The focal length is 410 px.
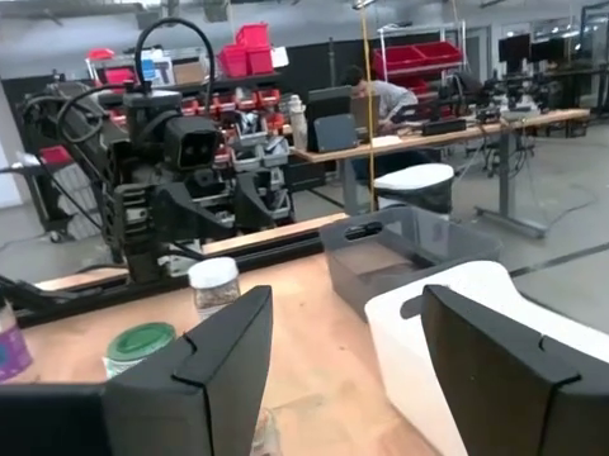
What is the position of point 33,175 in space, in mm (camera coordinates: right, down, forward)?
(-2244, -435, 3388)

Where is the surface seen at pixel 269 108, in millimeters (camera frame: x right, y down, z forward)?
(-190, -653, 2243)

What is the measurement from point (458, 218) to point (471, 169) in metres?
1.276

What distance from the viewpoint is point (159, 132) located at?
460 millimetres

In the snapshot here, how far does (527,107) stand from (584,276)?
117.0cm

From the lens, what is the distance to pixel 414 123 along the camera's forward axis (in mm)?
2567

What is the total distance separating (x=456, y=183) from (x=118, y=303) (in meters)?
3.939

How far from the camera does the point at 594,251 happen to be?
2369mm

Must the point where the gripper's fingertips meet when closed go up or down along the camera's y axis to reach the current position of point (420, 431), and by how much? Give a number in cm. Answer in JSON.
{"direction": "down", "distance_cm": 12.9}

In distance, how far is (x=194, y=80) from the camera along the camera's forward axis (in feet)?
6.984

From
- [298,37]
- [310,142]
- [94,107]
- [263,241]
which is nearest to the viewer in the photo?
[94,107]

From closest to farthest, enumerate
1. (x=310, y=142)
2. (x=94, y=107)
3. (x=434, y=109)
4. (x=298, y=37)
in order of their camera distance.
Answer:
(x=94, y=107) → (x=310, y=142) → (x=434, y=109) → (x=298, y=37)

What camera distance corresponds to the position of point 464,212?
10.753ft

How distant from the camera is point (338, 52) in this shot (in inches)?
185.49

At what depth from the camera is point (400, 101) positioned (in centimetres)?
267.2

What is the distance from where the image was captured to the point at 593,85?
4699mm

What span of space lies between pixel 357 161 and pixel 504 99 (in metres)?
1.217

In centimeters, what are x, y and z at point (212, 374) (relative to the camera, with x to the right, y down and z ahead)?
(-1.4, 2.2, 6.1)

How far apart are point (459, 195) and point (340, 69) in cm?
212.8

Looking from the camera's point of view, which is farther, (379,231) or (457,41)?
(457,41)

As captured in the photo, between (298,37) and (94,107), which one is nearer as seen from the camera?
(94,107)

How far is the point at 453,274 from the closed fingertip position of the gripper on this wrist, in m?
0.282

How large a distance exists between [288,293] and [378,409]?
0.806 feet

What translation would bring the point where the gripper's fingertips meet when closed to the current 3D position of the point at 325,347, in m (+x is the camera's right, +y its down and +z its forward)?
(0.010, 0.103, 0.310)

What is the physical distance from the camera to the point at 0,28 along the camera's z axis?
4324 millimetres

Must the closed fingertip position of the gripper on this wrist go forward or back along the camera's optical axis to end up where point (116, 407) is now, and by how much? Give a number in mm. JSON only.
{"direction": "back", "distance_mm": 73}

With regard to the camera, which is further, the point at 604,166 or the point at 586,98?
the point at 586,98
